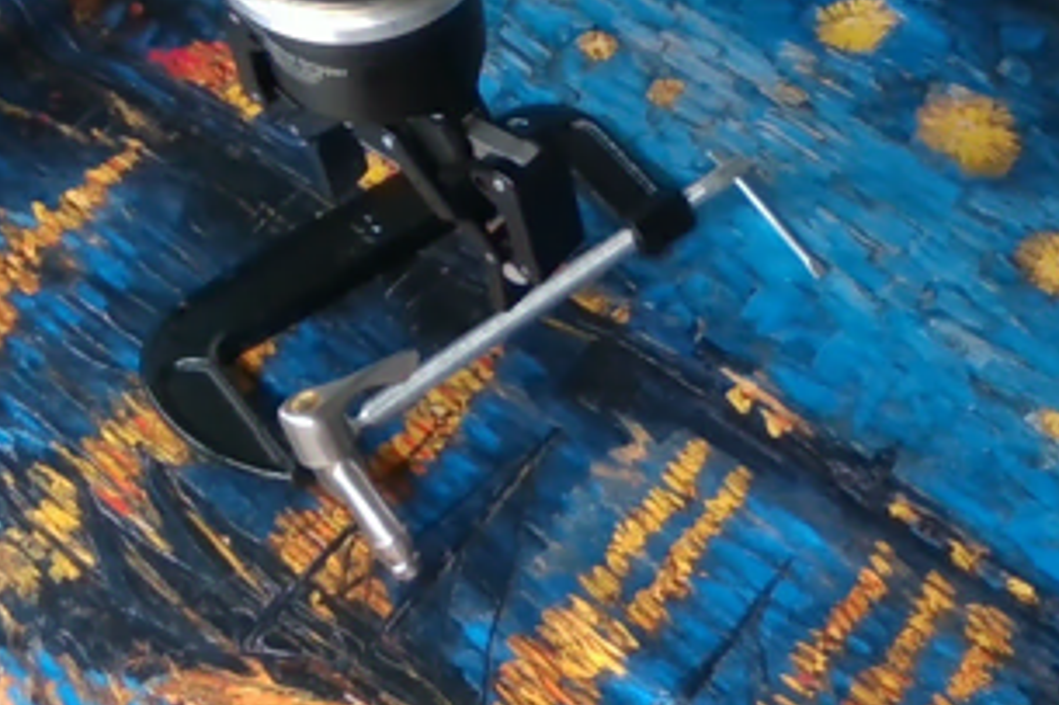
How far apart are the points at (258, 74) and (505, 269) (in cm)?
11.9
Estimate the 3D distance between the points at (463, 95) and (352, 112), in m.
0.04
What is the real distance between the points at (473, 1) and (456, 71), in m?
0.02
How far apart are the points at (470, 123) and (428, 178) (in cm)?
2.9
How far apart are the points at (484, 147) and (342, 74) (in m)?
0.06
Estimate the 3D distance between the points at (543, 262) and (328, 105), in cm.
9.5
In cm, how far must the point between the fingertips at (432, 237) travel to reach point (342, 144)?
5.1
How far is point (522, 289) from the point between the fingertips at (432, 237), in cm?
5.8
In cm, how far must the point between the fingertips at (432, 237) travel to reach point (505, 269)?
5.9
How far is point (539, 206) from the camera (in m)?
0.55
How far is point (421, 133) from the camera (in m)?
0.55
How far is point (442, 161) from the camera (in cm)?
55.7
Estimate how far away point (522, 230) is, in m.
0.55
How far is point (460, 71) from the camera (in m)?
0.53
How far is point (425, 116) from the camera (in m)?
0.54
